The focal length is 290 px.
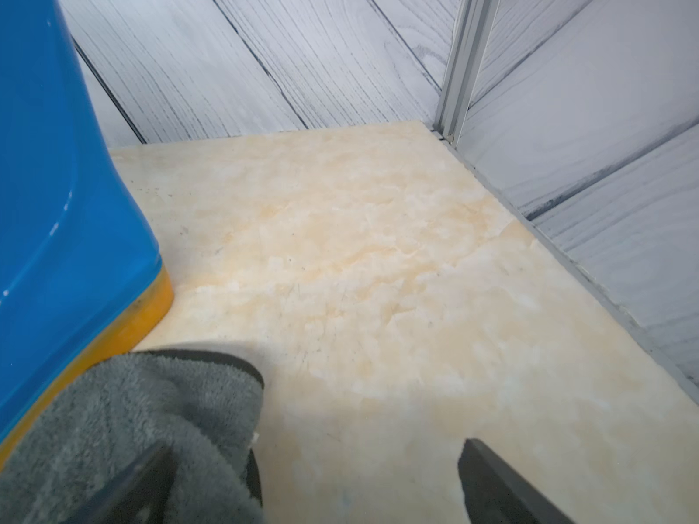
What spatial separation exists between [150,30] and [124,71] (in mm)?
55

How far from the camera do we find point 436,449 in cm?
14.4

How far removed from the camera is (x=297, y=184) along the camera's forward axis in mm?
295

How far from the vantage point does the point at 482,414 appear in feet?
0.52

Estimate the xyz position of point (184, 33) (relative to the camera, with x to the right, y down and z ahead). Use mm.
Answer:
(-193, -245, 330)

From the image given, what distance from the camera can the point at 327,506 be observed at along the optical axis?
0.12 metres

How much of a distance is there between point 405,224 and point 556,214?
159 mm

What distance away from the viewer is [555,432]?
0.16 metres

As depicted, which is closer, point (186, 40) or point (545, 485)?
point (545, 485)

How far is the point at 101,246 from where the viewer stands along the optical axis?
14.0 cm

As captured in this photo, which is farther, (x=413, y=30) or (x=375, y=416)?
(x=413, y=30)

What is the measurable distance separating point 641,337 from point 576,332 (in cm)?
4.7

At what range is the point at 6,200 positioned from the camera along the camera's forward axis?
0.11 m

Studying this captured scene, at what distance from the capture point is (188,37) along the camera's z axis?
33.3cm

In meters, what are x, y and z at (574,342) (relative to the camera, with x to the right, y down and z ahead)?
(0.136, 0.047, 0.195)

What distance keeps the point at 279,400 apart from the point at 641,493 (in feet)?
0.56

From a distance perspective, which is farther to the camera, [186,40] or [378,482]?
[186,40]

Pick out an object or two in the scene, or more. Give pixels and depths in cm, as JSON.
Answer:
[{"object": "yellow-orange sole", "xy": [122, 326], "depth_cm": 15.4}, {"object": "cloth", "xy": [122, 421], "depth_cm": 9.8}]
